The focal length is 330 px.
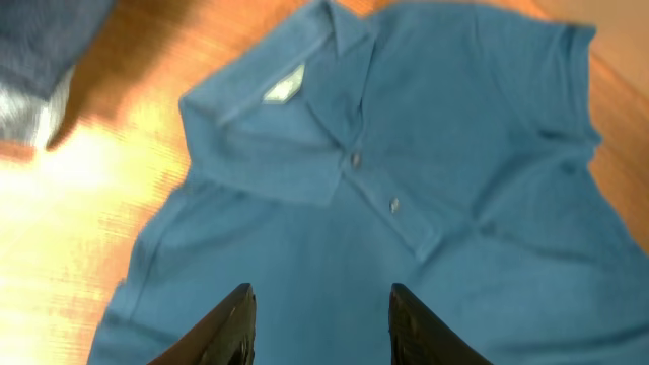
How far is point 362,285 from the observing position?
30.8 cm

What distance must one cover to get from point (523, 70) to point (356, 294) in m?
0.329

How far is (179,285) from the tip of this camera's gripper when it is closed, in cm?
19.6

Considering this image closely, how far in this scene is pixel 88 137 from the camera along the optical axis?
0.757ft

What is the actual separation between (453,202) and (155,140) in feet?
0.946

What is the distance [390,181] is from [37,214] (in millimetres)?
279

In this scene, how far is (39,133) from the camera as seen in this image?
20.9cm

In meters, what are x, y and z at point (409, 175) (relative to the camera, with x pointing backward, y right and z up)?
(-0.328, 0.084, 0.007)

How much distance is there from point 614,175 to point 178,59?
0.574 meters

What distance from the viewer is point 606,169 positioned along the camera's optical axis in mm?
459

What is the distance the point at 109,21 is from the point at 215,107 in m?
0.094

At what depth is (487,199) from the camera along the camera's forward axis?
1.206 feet

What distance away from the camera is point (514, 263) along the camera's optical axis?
383 millimetres

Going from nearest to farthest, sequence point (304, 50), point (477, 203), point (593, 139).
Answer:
point (304, 50)
point (477, 203)
point (593, 139)

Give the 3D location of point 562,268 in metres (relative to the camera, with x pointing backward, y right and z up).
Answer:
(-0.417, 0.304, -0.109)

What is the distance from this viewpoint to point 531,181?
1.304ft

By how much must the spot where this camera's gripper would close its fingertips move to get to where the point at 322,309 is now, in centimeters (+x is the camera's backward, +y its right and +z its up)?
(-19.8, -0.1, -7.9)

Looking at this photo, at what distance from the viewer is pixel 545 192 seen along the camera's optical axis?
1.335ft

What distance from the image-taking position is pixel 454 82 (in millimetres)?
351

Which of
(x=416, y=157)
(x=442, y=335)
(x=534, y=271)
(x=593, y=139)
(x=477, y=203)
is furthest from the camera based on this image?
(x=593, y=139)

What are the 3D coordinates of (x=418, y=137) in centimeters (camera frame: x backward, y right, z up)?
(-33.3, 9.5, 4.6)

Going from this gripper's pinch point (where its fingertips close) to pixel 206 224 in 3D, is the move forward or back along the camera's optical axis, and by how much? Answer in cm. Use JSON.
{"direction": "forward", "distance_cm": 16.4}

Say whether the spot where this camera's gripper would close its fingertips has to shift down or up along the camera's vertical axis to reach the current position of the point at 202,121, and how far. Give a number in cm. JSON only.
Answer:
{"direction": "up", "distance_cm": 8.2}

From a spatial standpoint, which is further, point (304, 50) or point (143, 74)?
point (304, 50)

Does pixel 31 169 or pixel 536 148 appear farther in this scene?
pixel 536 148

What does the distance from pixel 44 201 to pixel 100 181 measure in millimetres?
35

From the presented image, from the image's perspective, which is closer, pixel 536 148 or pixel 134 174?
pixel 134 174
